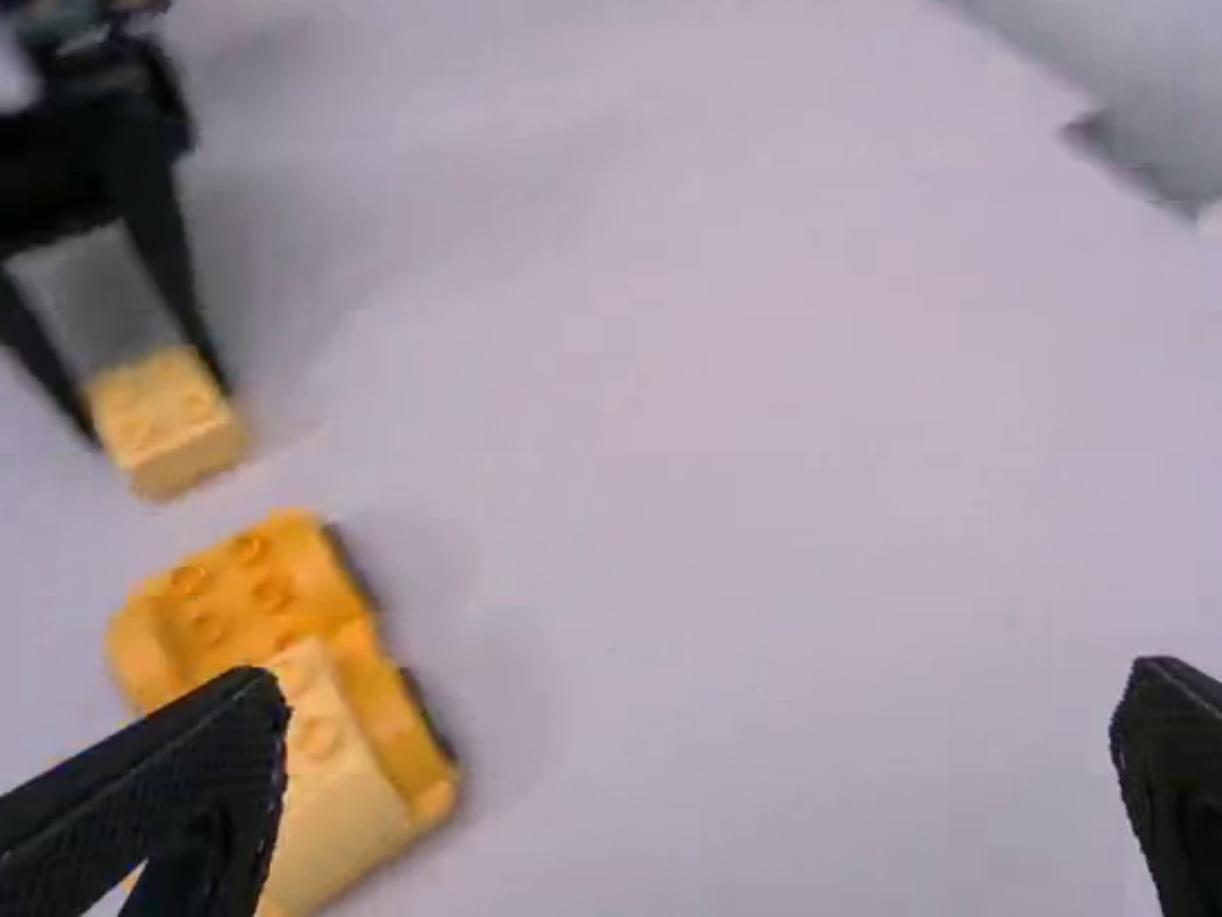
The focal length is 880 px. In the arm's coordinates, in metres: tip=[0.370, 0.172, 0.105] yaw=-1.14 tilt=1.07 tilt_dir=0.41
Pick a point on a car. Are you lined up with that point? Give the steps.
Car: pixel (264, 628)
Spot straight below the gripper: (682, 873)
Offset right in the image ≈ -0.105 m
Offset up in the image ≈ 0.049 m
Image right, in the arm's axes = (cos(yaw), sin(yaw)) = (cos(-1.14), sin(-1.14)) = (0.418, -0.909)
Image up, in the arm's axes = (-sin(yaw), cos(yaw)) = (0.909, 0.418)
Move = offset right × image right + offset up × image up = -0.105 × (0.418, -0.909) + 0.049 × (0.909, 0.418) = (0.001, 0.116) m
New position = tip + move = (0.370, 0.172) + (0.001, 0.116) = (0.371, 0.288) m
Distance to move = √(0.001² + 0.116²) = 0.116 m
Lined up (within 0.02 m)? 0.116 ≥ 0.02, so no
